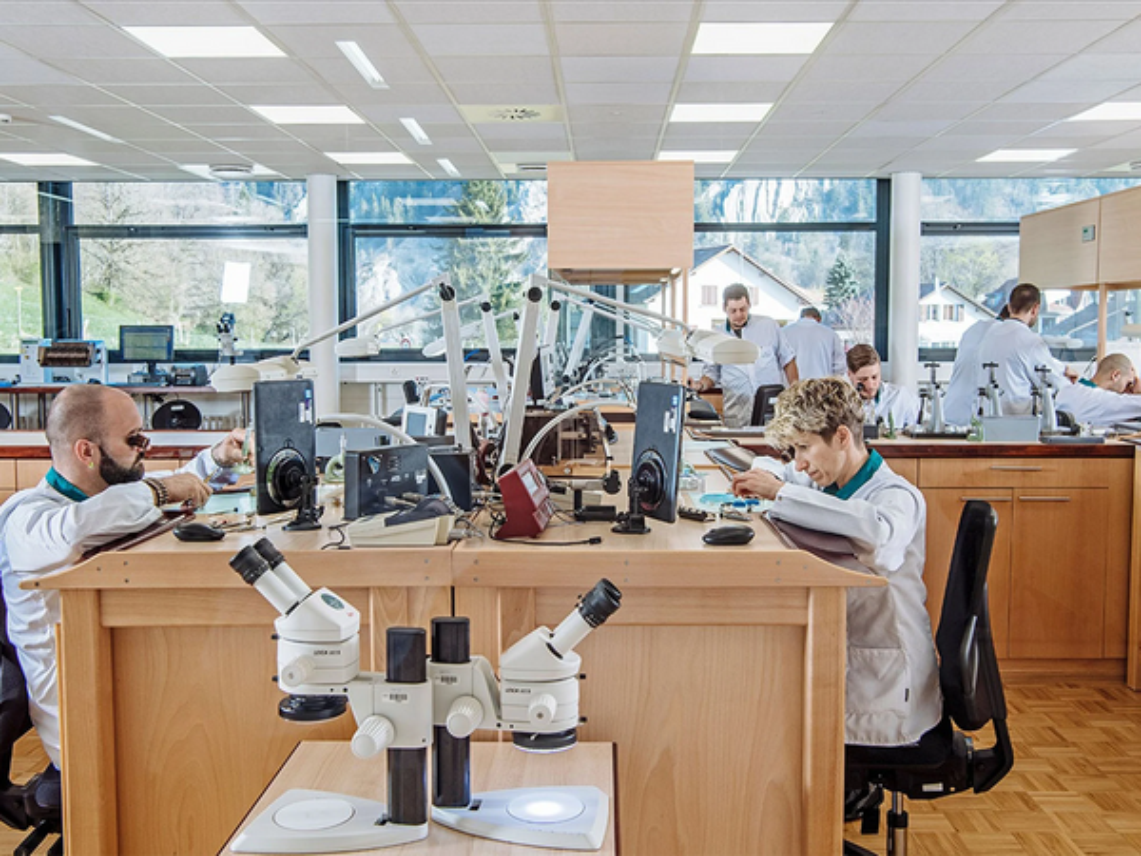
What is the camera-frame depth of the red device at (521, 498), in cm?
198.2
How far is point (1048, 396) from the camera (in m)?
4.10
